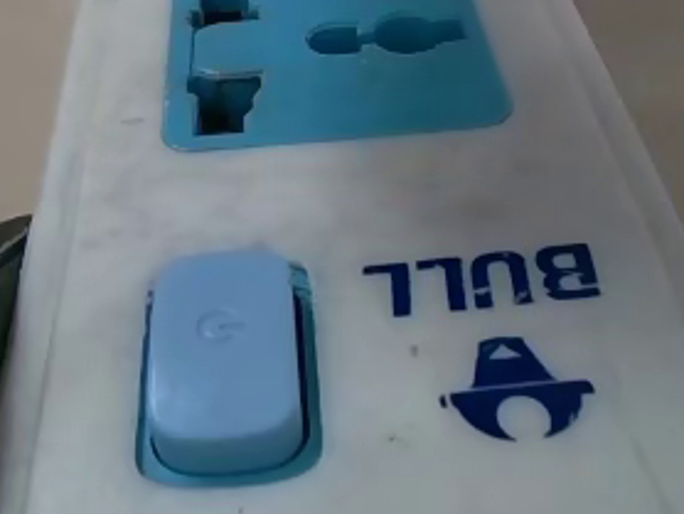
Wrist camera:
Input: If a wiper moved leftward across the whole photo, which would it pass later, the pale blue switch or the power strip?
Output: The pale blue switch.
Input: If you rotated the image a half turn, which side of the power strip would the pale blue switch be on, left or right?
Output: Right.
